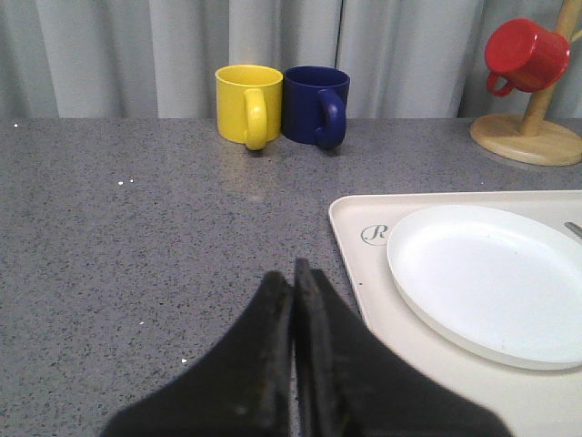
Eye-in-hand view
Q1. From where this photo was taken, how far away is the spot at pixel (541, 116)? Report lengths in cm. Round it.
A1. 61 centimeters

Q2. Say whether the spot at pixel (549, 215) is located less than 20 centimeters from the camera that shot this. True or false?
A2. false

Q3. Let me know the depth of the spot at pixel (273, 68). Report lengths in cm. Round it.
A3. 64 centimeters

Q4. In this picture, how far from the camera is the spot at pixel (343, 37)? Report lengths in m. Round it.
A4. 0.62 meters

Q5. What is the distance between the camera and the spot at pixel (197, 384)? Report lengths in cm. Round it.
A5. 7 centimeters

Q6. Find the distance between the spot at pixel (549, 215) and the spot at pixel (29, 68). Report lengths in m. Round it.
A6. 0.69 meters

